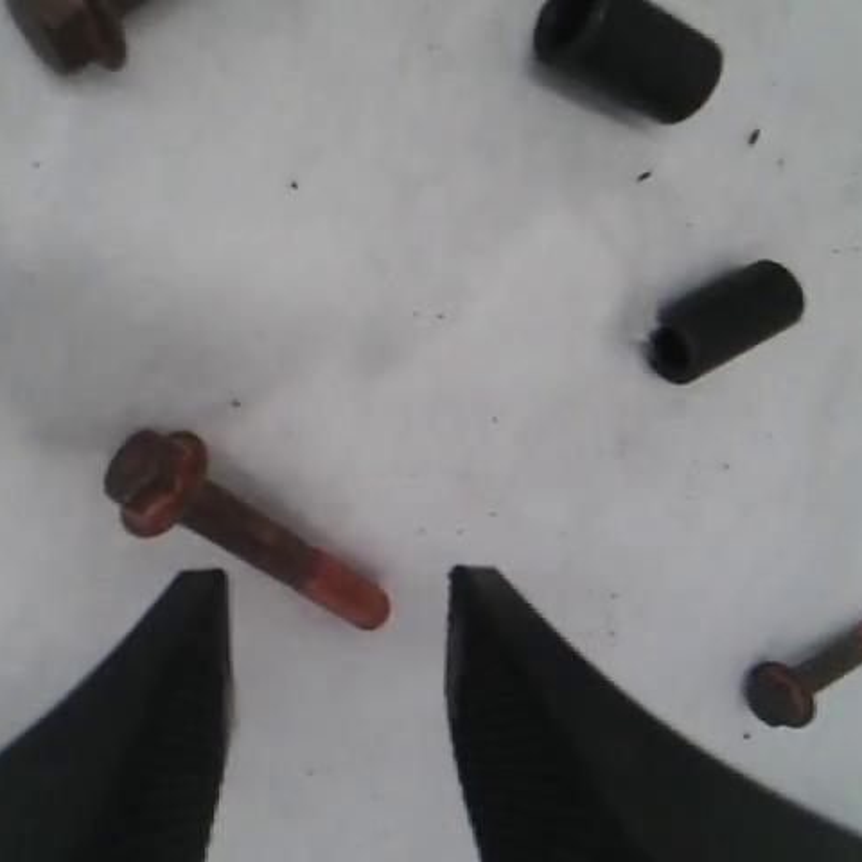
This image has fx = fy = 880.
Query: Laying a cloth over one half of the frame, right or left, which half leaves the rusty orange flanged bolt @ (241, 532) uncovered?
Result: Right
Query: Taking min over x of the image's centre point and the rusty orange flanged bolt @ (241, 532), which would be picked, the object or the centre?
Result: The object
